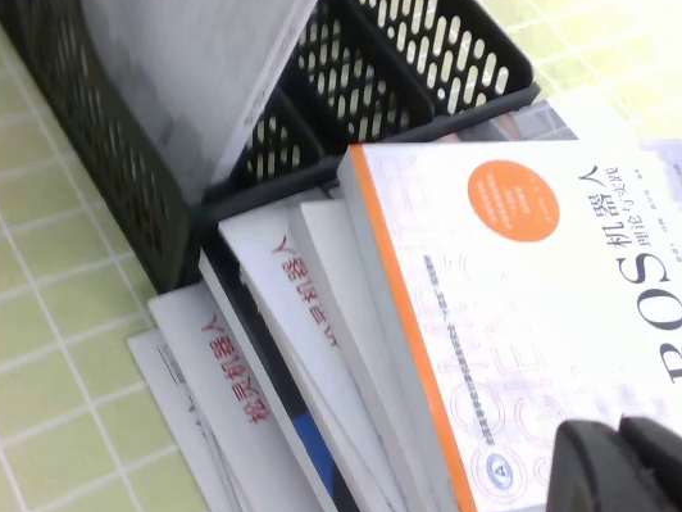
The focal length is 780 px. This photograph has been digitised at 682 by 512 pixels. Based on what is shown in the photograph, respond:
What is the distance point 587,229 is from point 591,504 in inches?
13.37

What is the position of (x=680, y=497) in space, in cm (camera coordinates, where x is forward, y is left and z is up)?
(9.4, -4.0, -2.9)

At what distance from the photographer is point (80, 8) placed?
1.355 ft

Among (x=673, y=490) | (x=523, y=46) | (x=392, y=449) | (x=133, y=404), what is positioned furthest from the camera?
(x=523, y=46)

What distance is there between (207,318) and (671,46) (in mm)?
533

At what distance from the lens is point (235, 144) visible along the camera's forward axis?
0.412m

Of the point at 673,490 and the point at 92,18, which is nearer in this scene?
the point at 673,490

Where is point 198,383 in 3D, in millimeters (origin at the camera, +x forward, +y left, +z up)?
(415, 77, -68)

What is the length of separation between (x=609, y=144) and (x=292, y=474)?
25.7cm

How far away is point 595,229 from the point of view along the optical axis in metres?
0.415

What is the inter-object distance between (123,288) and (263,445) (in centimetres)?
13.5

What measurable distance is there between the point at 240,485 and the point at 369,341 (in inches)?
4.01

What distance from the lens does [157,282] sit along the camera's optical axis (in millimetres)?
463

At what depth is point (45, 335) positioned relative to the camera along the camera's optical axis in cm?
43.6

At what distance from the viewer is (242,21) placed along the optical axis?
371 mm

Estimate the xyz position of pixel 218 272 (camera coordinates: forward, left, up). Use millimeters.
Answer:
(407, 64, -9)

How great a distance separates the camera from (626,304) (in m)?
0.391

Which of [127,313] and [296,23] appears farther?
[127,313]

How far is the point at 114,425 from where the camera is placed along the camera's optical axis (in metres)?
0.417

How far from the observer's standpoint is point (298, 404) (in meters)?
0.378

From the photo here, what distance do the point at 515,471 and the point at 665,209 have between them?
0.191 m

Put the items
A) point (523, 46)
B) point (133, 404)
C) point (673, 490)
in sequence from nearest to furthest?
point (673, 490) < point (133, 404) < point (523, 46)
